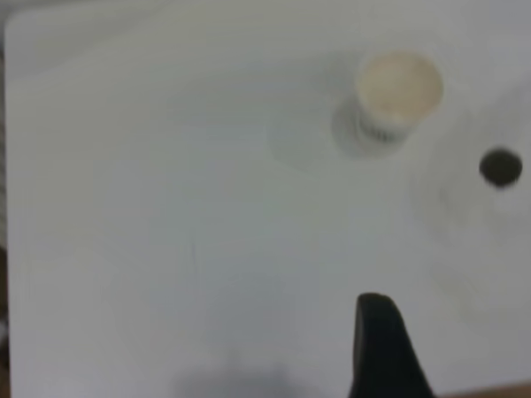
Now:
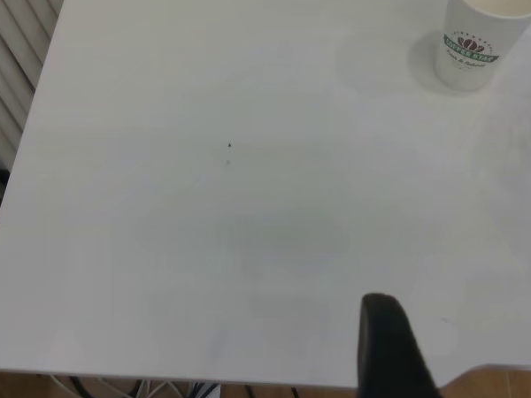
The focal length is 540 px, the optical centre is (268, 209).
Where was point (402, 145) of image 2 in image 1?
[340, 217]
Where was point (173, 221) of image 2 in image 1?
[162, 331]
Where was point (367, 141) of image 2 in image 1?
[311, 218]
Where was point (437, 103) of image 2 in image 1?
[364, 169]
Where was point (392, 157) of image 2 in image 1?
[334, 231]
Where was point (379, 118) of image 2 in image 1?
[317, 194]
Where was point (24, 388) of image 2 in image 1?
out of view
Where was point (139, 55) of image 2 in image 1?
[91, 173]
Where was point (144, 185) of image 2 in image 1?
[128, 302]
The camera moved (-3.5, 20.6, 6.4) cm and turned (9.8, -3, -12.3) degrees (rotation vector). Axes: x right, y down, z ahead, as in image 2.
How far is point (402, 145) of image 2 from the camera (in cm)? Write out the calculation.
In image 1: (340, 217)
Lens distortion: small
Corrected for the turn = (340, 217) rotated by (-9.8, 3, 12.3) degrees = (357, 329)
Shift in y = 329 − 145 = 184 px
Pixels from centre = 329 − 209 = 120 px
Depth = (focal length × move down − pixels from centre × move ahead) ÷ shift = (540 × 20.6 − 120 × 6.4) ÷ 184 = (11124 − 768) ÷ 184 = 10356 ÷ 184 = 56.3 cm
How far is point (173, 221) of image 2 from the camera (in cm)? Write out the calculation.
In image 1: (162, 331)
Lens distortion: small
Corrected for the turn = (162, 331) rotated by (-9.8, 3, 12.3) degrees = (152, 406)
Shift in y = 406 − 221 = 185 px
Pixels from centre = 406 − 209 = 197 px
Depth = (focal length × move down − pixels from centre × move ahead) ÷ shift = (540 × 20.6 − 197 × 6.4) ÷ 185 = (11124 − 1260.8) ÷ 185 = 9863.2 ÷ 185 = 53.3 cm
